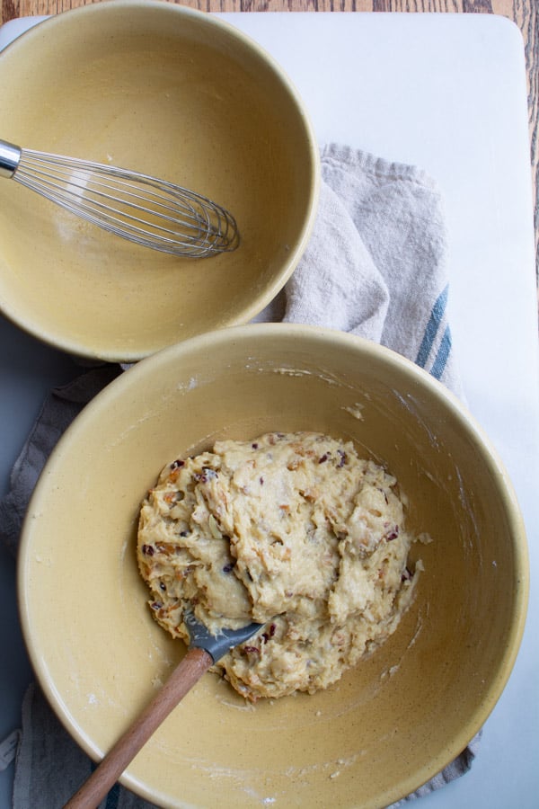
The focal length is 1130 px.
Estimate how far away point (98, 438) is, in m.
0.641
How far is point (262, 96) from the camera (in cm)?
71.5
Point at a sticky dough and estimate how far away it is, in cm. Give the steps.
Pixel: (280, 556)
Opposite edges: (145, 500), (404, 608)
Apparent size = √((404 - 145)² + (608 - 500)²) = 281 px
True size ≈ 16.5 cm
Depth = focal length · true size / apparent size = 1130 · 16.5 / 281 = 66.4 cm
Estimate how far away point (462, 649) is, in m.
0.653
